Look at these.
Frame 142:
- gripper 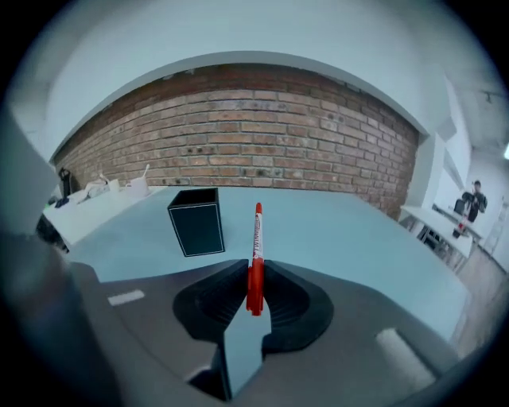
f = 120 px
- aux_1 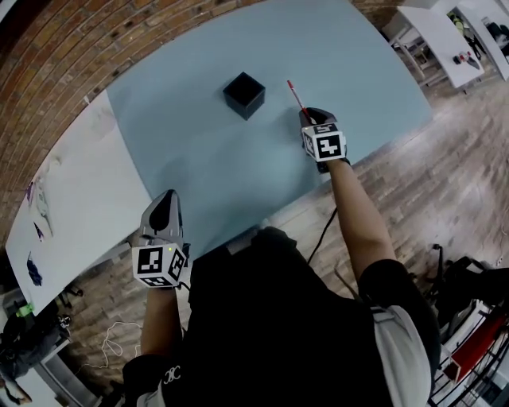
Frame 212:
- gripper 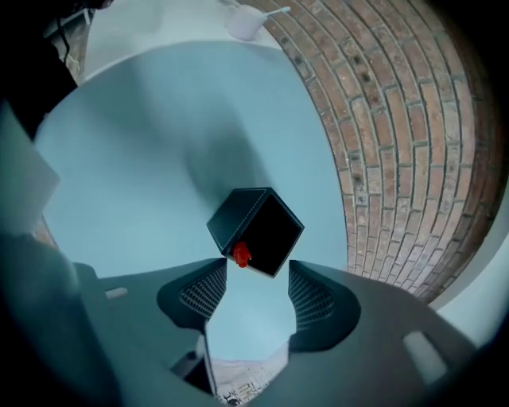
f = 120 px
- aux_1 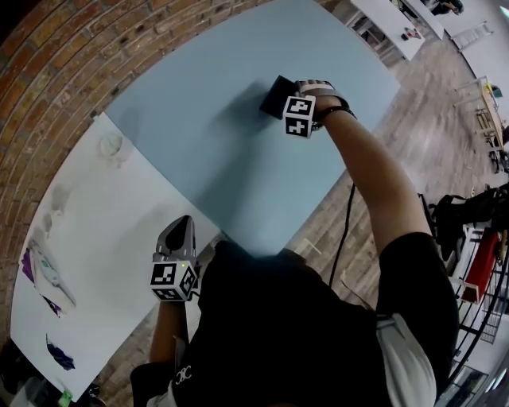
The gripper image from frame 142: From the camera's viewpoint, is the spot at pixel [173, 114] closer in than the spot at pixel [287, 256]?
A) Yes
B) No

B)

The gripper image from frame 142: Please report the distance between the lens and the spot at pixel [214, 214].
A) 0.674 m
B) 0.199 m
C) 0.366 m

B)

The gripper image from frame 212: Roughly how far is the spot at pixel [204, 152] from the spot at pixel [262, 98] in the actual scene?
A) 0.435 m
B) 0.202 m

B)

